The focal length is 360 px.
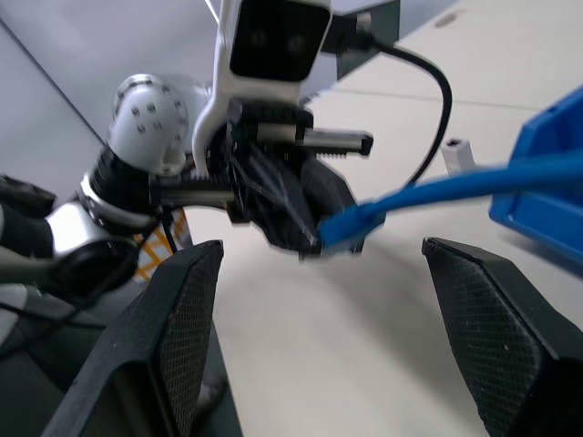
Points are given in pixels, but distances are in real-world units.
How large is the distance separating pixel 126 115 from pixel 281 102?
0.13 metres

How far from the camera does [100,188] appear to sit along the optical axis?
27.8cm

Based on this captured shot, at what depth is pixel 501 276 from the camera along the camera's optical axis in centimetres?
7.1

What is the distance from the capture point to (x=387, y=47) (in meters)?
0.18

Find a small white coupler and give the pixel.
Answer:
[453,151]

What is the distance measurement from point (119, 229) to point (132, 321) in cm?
25.7

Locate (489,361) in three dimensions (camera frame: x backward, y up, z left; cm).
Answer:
(-6.9, -2.8, -3.9)

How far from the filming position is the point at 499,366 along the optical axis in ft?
0.22

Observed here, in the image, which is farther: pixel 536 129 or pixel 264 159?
pixel 536 129

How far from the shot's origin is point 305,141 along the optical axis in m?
0.18

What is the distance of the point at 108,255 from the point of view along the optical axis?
0.29 meters

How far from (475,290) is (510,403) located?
2.1 cm

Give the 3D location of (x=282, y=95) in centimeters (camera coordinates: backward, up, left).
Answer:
(-17.2, 6.0, 0.2)

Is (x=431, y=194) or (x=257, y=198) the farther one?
(x=257, y=198)

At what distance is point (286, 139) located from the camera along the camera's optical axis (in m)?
0.17

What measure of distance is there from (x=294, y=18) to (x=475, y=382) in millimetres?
143

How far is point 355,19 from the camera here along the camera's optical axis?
16.6cm

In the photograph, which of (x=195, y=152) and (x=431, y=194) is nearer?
(x=431, y=194)
